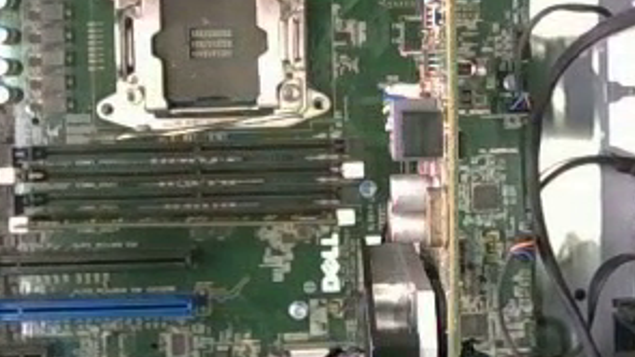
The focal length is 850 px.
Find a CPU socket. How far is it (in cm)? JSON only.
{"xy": [212, 29], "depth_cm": 37.7}
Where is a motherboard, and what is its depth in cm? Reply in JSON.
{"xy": [145, 117], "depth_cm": 37.6}
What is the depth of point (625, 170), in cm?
39.3
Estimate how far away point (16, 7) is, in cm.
37.5
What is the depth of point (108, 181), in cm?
37.6
